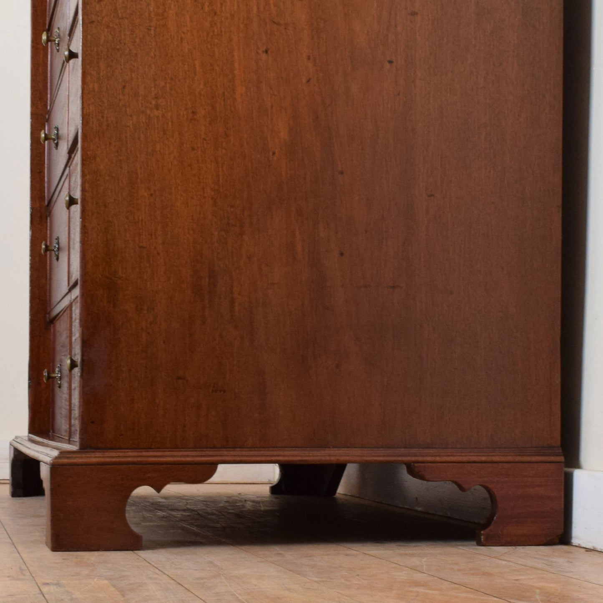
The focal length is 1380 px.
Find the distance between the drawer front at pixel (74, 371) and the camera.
That's 147.2 centimeters.
